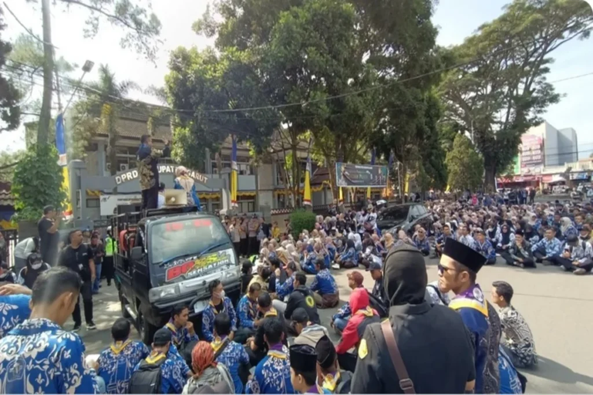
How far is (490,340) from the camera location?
233 centimetres

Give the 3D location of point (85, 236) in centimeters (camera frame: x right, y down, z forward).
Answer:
(-564, 105, 959)

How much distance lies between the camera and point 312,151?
22.5 metres

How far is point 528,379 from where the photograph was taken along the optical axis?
13.6 feet

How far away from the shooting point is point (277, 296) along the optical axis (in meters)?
6.87

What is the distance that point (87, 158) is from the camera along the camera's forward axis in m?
19.0

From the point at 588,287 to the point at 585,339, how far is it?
11.4 feet

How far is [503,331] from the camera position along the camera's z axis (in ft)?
14.8

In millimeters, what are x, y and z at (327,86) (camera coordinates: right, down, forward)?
(1304, -4680, 15117)

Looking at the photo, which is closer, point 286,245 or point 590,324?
point 590,324

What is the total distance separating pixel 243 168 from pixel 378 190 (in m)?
12.8

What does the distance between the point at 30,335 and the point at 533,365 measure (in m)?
5.11

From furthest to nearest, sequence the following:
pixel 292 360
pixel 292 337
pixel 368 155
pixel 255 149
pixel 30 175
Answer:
1. pixel 368 155
2. pixel 255 149
3. pixel 30 175
4. pixel 292 337
5. pixel 292 360

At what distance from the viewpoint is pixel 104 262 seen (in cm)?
1042

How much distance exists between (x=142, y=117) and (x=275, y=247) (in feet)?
48.7

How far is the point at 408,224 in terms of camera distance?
13531 millimetres

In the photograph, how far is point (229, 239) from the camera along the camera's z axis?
6.47 meters

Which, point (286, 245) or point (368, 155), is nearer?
point (286, 245)

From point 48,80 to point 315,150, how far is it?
46.0 ft

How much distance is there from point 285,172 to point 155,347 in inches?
739

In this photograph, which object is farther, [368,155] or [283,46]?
[368,155]

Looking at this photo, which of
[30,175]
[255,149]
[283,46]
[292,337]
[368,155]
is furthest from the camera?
[368,155]

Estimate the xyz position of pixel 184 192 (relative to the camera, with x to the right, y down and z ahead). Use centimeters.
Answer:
(-232, -11, 743)
